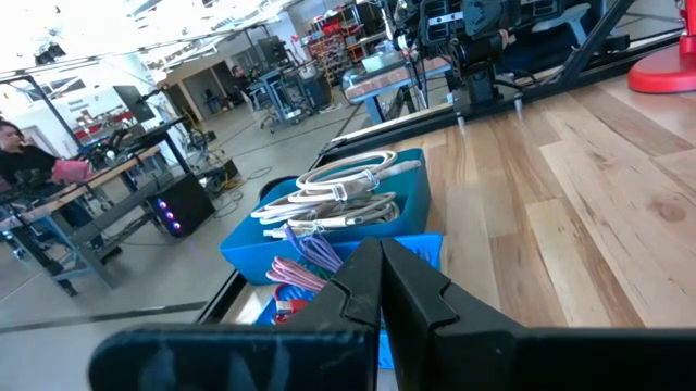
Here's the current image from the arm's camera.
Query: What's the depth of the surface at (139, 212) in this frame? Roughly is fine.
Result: I'd say 12 feet.
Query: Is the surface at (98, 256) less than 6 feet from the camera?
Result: Nope
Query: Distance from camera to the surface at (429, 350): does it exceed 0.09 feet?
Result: Yep
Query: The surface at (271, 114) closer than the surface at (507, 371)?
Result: Nope
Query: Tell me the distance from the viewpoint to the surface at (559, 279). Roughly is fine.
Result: 1 foot from the camera.
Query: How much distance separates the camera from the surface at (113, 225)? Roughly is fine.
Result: Approximately 11 feet.
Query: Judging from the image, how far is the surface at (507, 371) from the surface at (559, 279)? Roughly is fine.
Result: They're about 1 foot apart.
